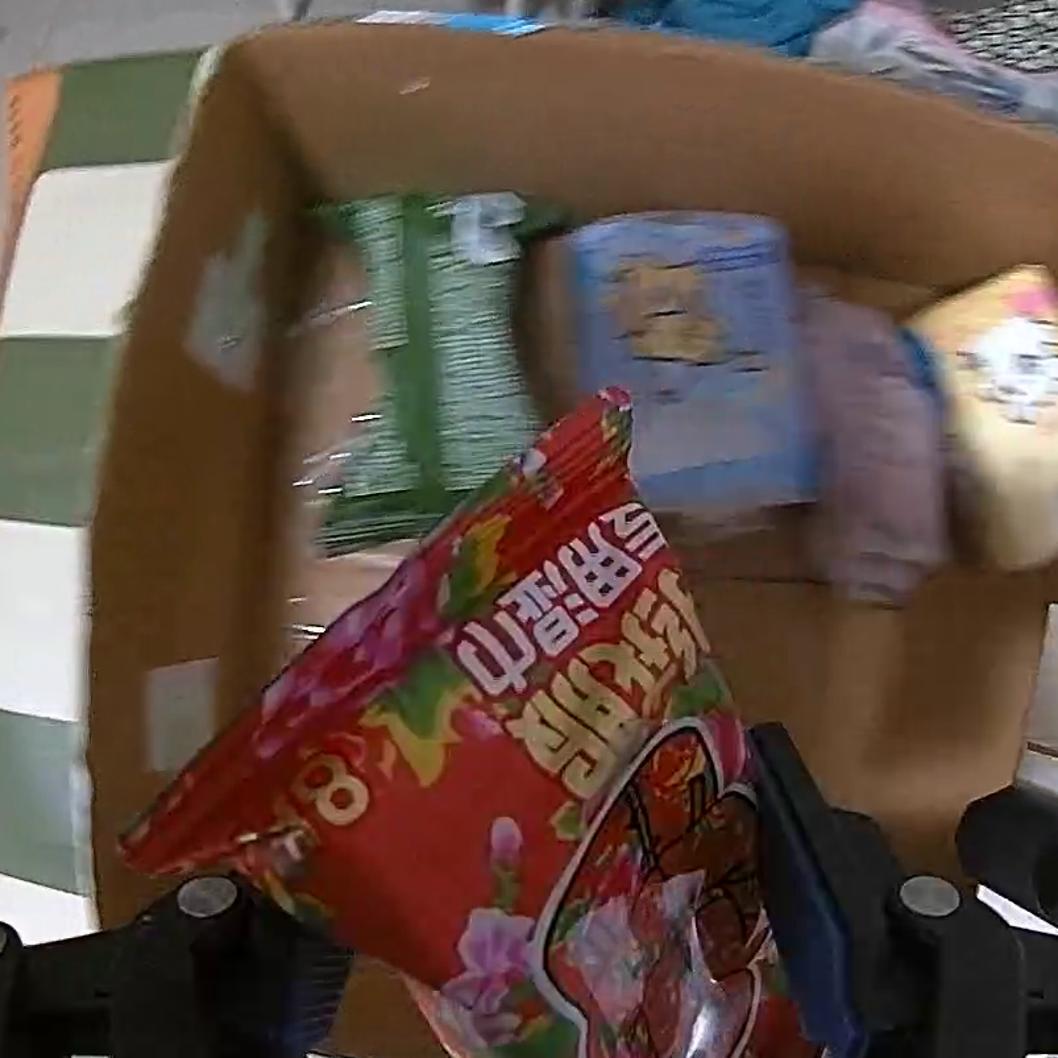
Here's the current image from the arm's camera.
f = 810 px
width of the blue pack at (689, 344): 0.069 m
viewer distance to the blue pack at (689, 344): 0.237 m
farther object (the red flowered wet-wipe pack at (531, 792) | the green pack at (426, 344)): the green pack
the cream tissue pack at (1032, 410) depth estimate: 0.234 m
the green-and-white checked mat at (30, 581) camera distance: 0.264 m
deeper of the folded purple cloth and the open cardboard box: the folded purple cloth
